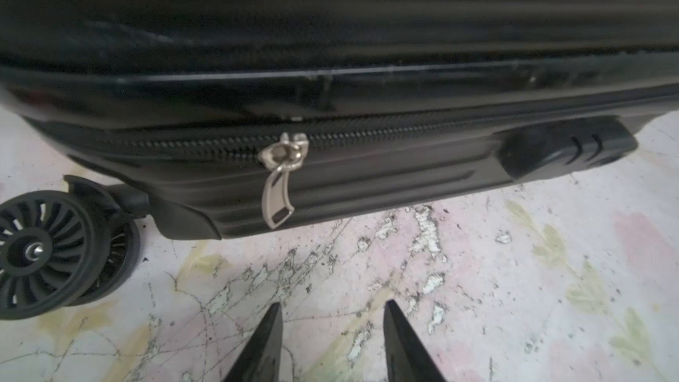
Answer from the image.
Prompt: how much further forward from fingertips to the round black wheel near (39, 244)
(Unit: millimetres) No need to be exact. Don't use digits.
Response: twenty-seven millimetres

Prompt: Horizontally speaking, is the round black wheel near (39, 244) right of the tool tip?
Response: no

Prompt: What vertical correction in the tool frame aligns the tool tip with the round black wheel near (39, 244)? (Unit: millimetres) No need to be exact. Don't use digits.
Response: seven millimetres up

